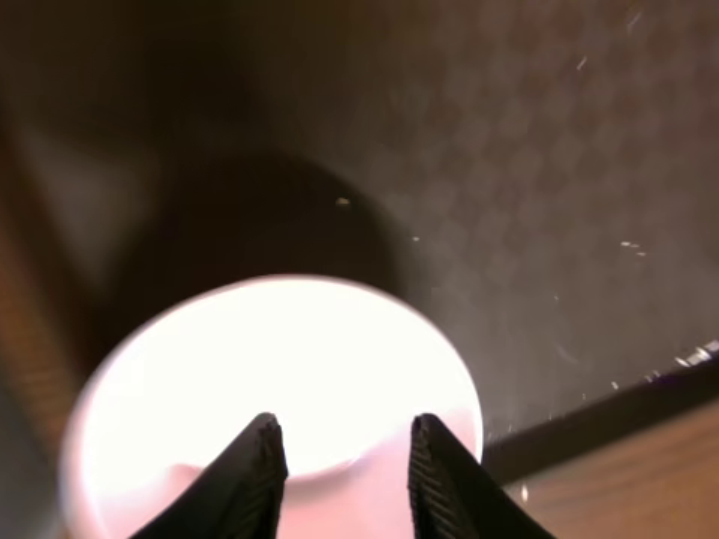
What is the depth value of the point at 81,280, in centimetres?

16.3 centimetres

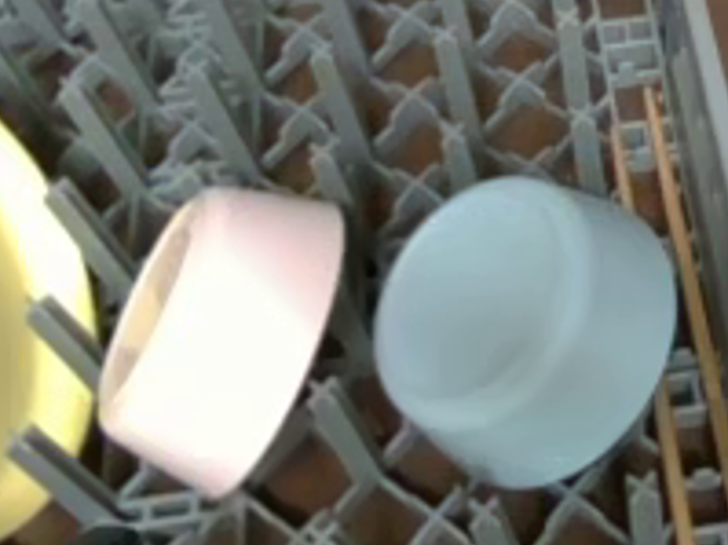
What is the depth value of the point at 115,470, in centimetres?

53.5 centimetres

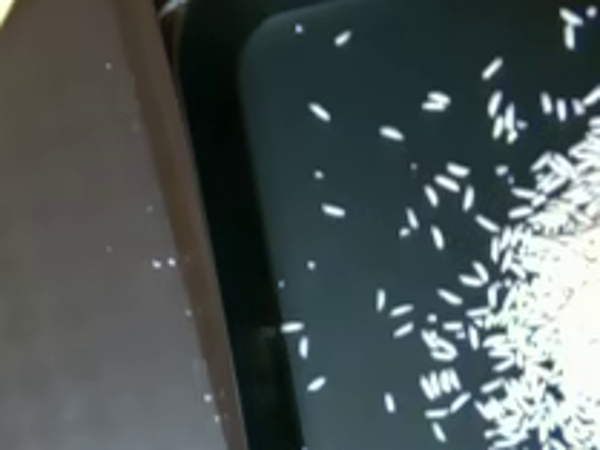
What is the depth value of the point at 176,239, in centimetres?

28.2 centimetres

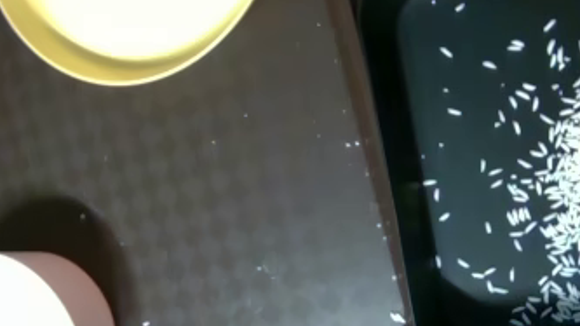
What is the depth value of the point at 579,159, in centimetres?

25.1 centimetres

